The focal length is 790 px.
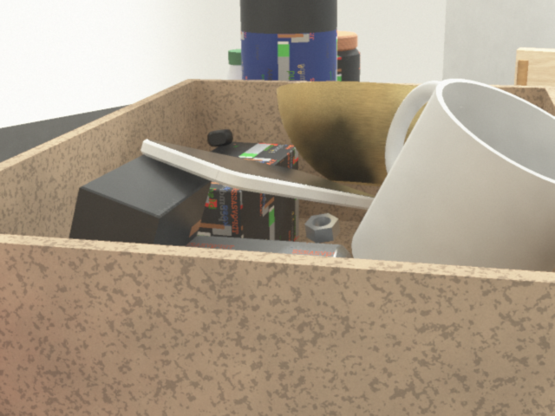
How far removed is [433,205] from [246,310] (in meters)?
0.114

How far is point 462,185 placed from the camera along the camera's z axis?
1.118 ft

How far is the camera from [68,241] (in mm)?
295

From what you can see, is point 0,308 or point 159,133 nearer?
point 0,308

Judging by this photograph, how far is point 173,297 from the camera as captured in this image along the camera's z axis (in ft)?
0.935

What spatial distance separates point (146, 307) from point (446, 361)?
0.108 metres

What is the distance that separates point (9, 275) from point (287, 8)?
440mm

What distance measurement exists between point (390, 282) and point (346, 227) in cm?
39.7

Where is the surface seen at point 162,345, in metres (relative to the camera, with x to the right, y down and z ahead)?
(-0.042, 0.051, 0.292)

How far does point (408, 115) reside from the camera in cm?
43.5

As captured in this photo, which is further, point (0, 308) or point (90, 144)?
point (90, 144)

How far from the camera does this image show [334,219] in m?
0.427

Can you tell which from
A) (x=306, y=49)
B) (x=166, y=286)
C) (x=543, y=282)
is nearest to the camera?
(x=543, y=282)

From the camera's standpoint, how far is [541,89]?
1.997ft

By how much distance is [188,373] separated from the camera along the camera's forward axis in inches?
11.54

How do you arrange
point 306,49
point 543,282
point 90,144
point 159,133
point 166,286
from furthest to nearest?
1. point 306,49
2. point 159,133
3. point 90,144
4. point 166,286
5. point 543,282

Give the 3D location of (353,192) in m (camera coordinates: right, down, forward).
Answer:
(0.045, -0.009, 0.474)

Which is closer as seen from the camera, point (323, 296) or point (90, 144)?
point (323, 296)

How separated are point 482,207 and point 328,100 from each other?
0.509 feet

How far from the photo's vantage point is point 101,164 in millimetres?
506

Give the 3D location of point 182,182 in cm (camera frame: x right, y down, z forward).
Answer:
(-4.7, -1.3, 39.7)

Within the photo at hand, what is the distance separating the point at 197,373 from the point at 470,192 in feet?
0.455

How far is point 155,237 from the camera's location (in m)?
0.355
